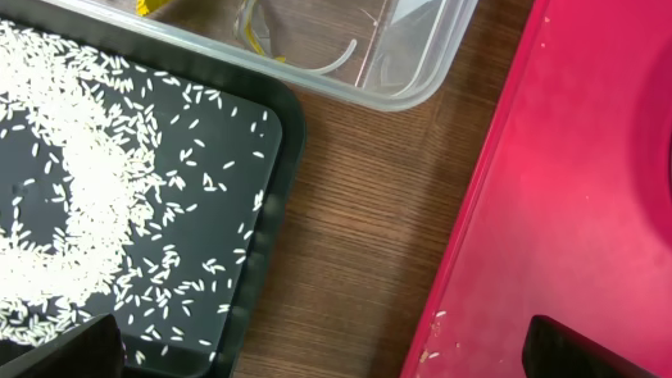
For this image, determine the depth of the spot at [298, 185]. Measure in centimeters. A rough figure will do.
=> approx. 24 centimeters
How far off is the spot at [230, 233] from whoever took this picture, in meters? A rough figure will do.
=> approx. 0.23 meters
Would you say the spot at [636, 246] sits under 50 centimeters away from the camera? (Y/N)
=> Y
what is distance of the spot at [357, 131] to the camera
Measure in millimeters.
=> approx. 239 millimeters
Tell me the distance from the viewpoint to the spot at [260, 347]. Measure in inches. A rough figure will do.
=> approx. 10 inches
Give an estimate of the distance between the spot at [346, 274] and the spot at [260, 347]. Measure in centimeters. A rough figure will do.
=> approx. 7 centimeters
